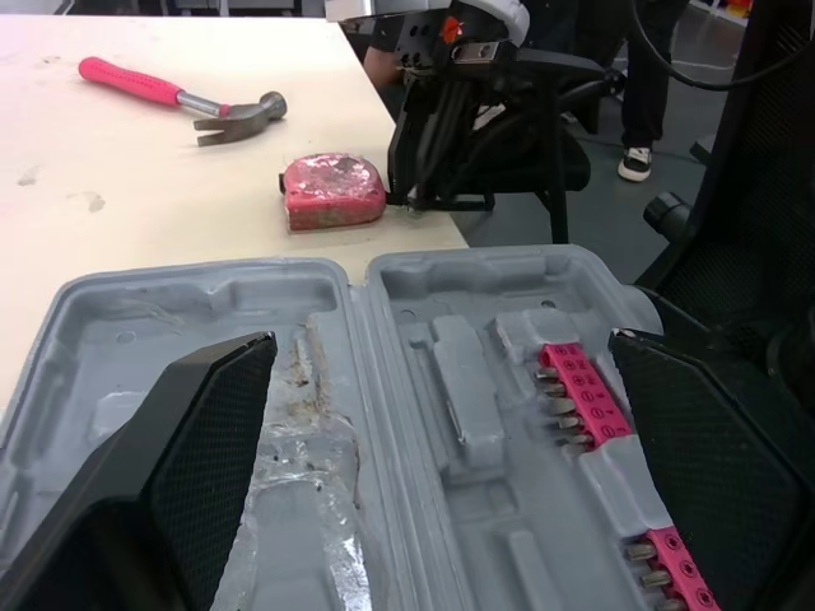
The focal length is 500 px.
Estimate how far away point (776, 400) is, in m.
0.07
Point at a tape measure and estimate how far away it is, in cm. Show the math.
Pixel: (335, 189)
Endpoints: (284, 195), (383, 184)
Size in the image = √((383 - 284)² + (195 - 184)²) = 100 px
Real size ≈ 5.8 cm
Distance from the camera = focal length × real size / size in the image = 500 × 5.8 / 100 = 29.0 cm
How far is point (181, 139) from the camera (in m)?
0.37
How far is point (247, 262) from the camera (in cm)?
22.9
